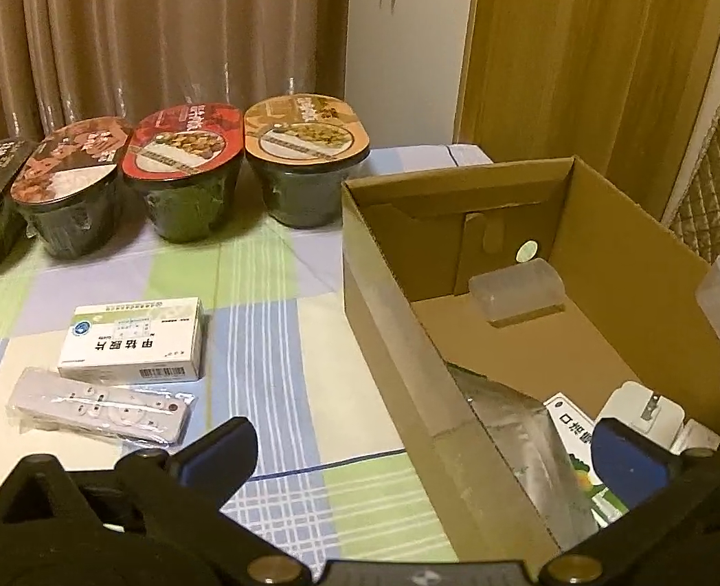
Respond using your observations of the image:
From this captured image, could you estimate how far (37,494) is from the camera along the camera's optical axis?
78 millimetres

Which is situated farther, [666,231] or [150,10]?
[150,10]

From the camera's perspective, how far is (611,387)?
0.38 meters

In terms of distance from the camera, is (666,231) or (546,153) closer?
(666,231)

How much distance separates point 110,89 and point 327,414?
1302 millimetres

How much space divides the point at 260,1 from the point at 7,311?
112.7 centimetres

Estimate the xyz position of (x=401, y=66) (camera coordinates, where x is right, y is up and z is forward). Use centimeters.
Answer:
(6.8, 42.5, 89.6)

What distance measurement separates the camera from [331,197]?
1.687ft

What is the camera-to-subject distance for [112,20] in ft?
3.68

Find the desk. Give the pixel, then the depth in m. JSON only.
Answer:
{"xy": [271, 300], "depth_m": 0.462}

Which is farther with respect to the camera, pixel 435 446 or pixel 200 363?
pixel 200 363

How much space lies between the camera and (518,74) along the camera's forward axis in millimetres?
667

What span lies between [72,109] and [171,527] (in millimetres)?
1490

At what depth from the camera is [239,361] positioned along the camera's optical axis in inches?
15.93

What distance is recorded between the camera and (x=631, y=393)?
0.33 meters

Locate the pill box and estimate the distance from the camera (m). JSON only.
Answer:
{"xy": [134, 340], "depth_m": 0.386}

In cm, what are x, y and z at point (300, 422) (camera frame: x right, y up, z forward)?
(-4.4, -9.3, 36.2)

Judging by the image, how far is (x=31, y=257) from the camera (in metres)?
0.50

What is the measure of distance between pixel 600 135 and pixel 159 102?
119.1cm
